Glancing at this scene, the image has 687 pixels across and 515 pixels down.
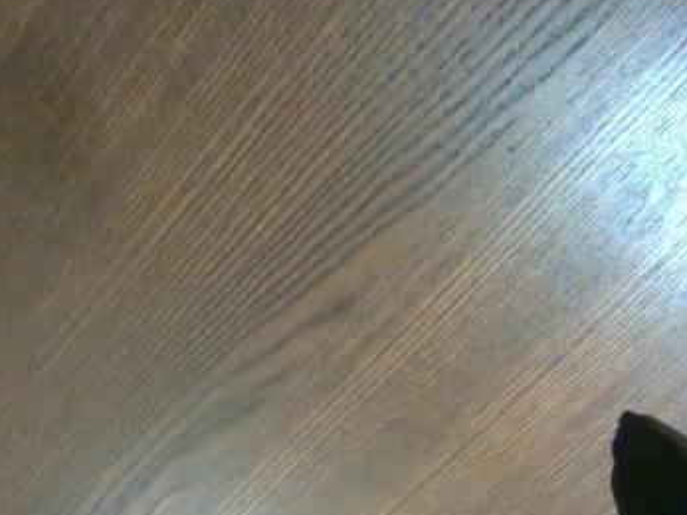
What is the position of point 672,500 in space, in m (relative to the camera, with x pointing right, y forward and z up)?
(0.040, 0.084, -0.029)

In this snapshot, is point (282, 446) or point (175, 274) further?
point (282, 446)

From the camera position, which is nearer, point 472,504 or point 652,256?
point 652,256

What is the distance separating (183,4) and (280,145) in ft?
0.17

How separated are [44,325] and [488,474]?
175mm

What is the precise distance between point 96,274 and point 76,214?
0.02 meters

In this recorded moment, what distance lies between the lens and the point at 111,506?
245 mm

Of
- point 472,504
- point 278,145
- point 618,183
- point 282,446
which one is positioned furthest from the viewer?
point 472,504

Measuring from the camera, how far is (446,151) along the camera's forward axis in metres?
0.21

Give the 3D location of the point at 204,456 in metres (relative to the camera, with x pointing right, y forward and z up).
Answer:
(-0.052, 0.241, -0.074)

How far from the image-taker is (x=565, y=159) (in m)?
0.21

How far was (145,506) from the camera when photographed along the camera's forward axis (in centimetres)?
24.7

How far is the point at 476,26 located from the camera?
7.61 inches

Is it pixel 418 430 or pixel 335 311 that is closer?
pixel 335 311

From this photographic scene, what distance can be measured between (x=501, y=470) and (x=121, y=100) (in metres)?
0.20

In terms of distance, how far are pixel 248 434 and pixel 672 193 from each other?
0.554ft

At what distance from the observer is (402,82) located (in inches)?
7.75

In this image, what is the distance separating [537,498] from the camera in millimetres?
268

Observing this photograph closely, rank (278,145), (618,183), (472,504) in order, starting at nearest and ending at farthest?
(278,145) < (618,183) < (472,504)

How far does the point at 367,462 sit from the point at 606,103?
0.15m

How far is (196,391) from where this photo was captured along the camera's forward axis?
0.753 ft

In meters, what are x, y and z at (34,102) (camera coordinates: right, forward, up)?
(-0.094, 0.183, 0.047)

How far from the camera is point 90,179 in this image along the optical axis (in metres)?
0.20
